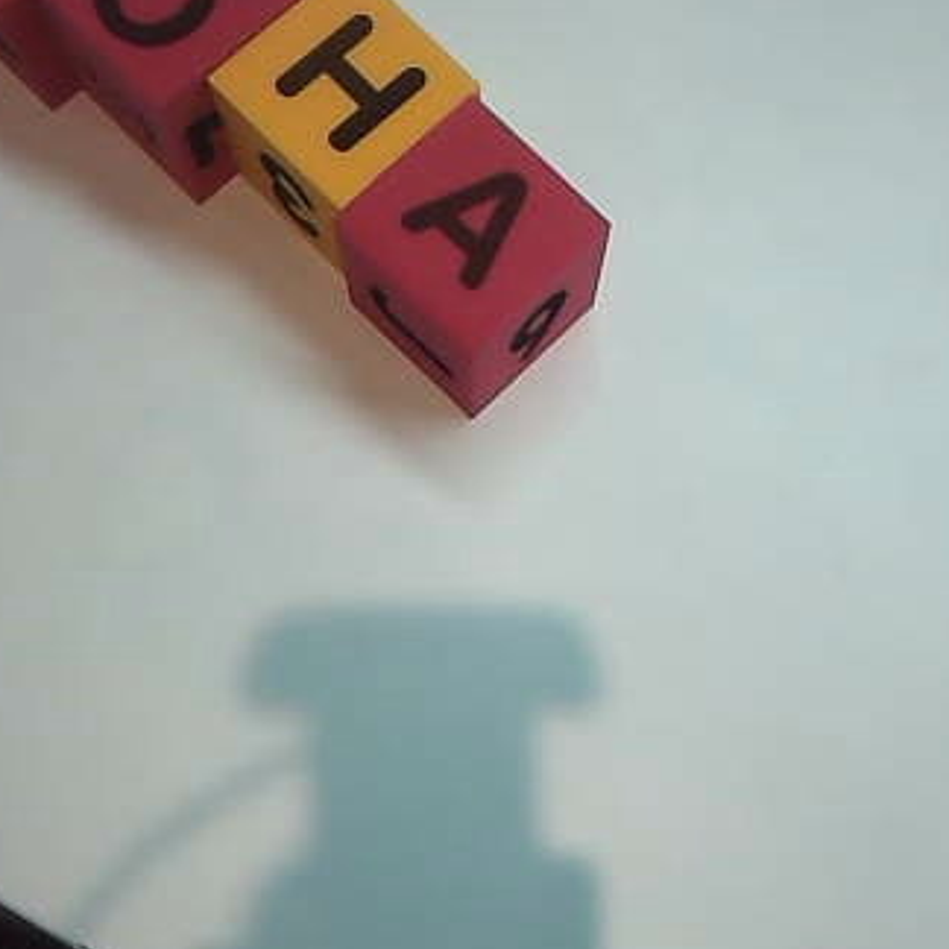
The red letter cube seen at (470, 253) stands 0.051m high.
